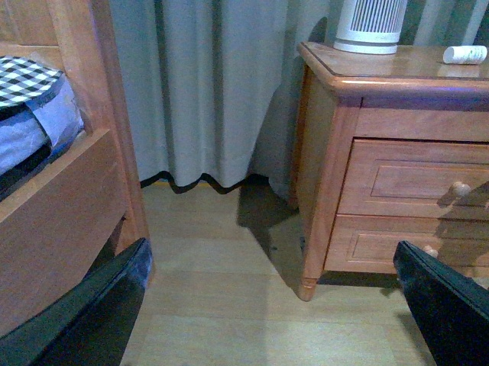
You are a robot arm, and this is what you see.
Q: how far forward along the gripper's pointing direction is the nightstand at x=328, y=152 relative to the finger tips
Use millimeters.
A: 356 millimeters.
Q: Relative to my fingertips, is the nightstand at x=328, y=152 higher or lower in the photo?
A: Higher.
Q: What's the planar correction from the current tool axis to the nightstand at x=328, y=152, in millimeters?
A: Right 122 millimeters, then down 120 millimeters.
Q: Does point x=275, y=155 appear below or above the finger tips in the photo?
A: Above.
